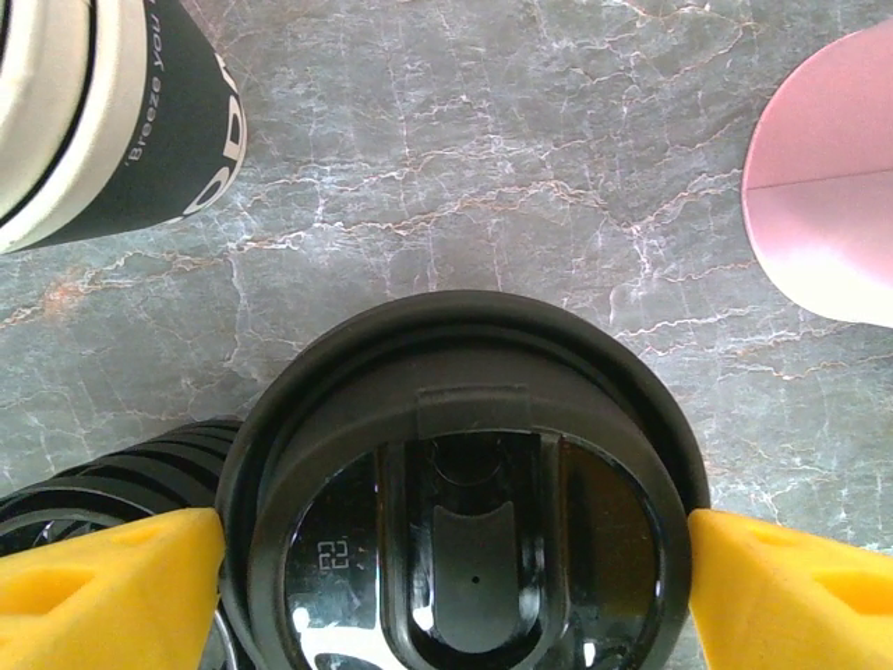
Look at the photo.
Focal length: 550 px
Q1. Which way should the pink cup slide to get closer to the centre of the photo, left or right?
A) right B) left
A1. B

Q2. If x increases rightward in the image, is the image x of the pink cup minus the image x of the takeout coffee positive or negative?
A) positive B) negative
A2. A

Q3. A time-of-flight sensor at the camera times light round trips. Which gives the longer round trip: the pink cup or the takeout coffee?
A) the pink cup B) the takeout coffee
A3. A

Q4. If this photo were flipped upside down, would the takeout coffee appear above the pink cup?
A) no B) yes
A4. B

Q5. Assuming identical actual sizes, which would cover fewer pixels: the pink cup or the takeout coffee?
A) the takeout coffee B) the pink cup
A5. B

